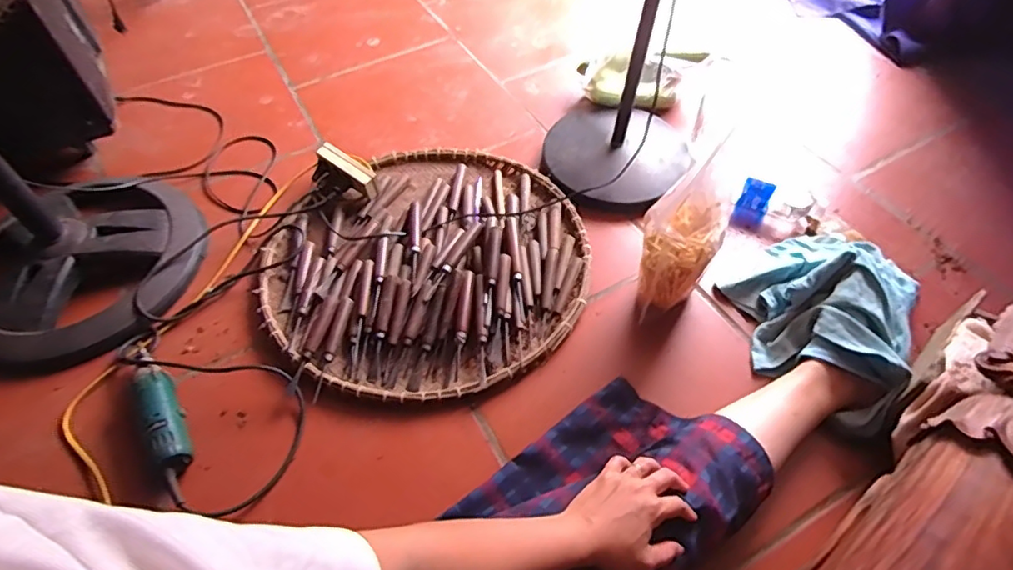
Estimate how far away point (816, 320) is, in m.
0.77
